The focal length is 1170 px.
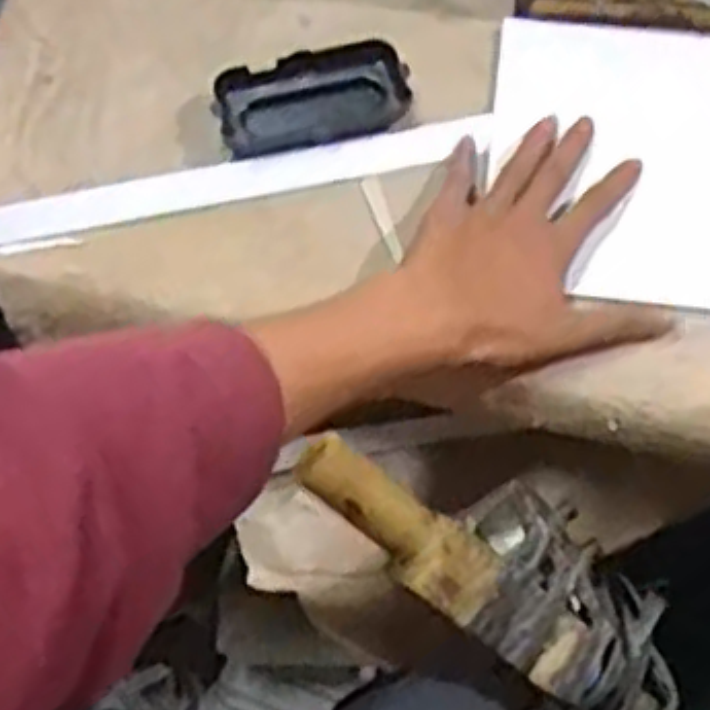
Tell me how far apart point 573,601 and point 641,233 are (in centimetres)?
20.6

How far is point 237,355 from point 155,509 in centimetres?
6.6

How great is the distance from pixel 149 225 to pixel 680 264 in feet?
0.97

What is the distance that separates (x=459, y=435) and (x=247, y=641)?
471 millimetres

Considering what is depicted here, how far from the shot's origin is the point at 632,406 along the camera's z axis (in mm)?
612

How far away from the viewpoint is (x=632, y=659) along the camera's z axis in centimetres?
65.4

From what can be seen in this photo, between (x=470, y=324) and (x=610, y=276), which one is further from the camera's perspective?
(x=610, y=276)

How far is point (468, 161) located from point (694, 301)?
5.98 inches

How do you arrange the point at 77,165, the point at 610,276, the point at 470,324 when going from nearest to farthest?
the point at 470,324
the point at 610,276
the point at 77,165

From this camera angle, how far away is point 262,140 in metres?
0.68

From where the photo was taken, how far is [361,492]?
0.59 metres

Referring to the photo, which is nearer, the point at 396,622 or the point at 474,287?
the point at 474,287

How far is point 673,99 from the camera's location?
2.237 feet

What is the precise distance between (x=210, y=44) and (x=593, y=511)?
0.36 m

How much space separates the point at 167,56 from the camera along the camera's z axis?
0.71 metres

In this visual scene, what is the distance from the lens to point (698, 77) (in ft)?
2.26

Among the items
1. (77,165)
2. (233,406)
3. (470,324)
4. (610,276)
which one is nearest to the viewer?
(233,406)

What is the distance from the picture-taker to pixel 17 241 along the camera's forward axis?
0.67m

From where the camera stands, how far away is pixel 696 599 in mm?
1162

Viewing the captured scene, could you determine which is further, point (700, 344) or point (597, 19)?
point (597, 19)

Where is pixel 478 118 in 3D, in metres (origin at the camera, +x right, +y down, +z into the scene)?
(0.073, -0.140, 0.686)

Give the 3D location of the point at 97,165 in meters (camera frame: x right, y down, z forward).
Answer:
(-0.146, -0.109, 0.687)

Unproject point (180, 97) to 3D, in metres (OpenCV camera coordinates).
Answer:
(-0.101, -0.150, 0.692)
